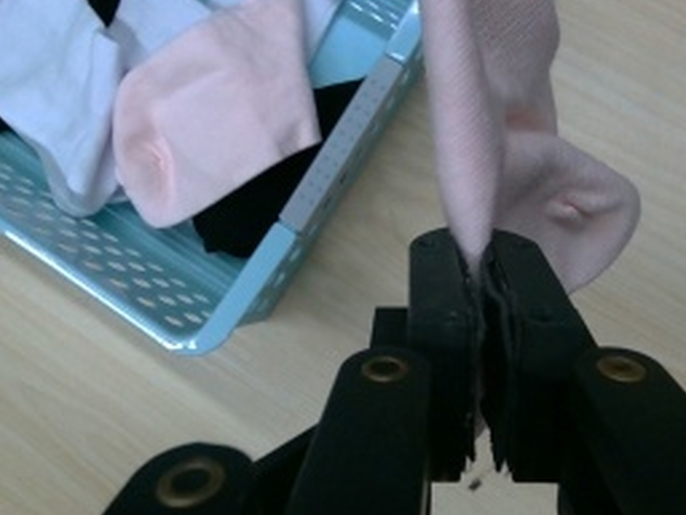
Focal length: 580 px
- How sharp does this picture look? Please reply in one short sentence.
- The picture is a bit soft and low in resolution, but the main things are still easy to make out.
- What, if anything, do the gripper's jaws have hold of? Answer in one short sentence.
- The jaws are pinching a pale pink sock.
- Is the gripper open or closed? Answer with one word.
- Closed
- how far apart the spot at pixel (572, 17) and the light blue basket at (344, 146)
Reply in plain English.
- From the spot at pixel (572, 17) to the light blue basket at (344, 146) it is 0.16 meters.
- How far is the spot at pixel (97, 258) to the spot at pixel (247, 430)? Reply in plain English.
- distance from the spot at pixel (97, 258) to the spot at pixel (247, 430) is roughly 0.12 meters
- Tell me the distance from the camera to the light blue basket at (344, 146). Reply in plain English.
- The camera sees the light blue basket at (344, 146) at a depth of 0.23 meters.
